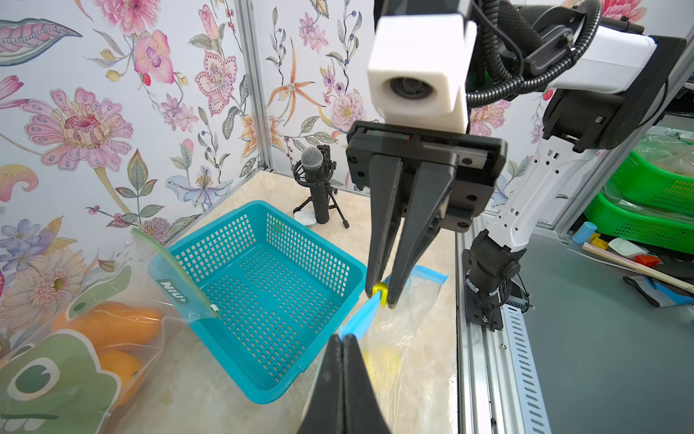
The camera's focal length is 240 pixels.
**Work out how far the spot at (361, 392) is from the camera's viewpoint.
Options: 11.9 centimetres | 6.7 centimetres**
6.7 centimetres

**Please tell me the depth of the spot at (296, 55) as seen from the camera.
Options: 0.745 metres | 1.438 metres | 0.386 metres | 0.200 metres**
0.745 metres

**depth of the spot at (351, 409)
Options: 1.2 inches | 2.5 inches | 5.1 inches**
2.5 inches

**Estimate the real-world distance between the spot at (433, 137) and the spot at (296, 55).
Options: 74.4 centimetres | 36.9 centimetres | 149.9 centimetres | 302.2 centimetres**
74.4 centimetres

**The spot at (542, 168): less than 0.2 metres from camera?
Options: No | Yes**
No

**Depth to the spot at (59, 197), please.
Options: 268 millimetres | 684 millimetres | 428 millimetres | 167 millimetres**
428 millimetres

